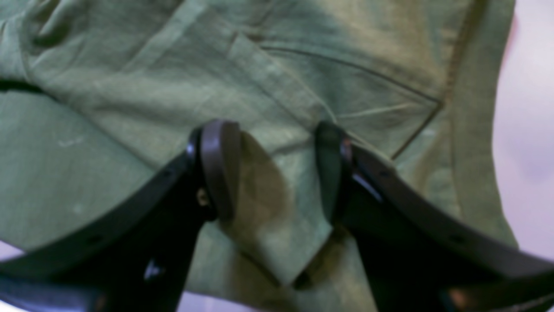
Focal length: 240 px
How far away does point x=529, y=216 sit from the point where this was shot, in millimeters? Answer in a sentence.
Along the camera's viewing axis, point x=529, y=216 is 107 mm out.
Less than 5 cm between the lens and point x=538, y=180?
no
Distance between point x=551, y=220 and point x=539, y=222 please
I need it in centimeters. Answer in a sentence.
Point x=539, y=222 lies at a distance from point x=551, y=220 of about 0.5 cm.
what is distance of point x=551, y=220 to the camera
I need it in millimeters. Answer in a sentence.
In camera coordinates, point x=551, y=220 has a depth of 105 mm.
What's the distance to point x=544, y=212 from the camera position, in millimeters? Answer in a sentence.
From the lens, point x=544, y=212 is about 105 mm away.
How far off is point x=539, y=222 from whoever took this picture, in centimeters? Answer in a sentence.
Point x=539, y=222 has a depth from the camera of 10.6 cm.
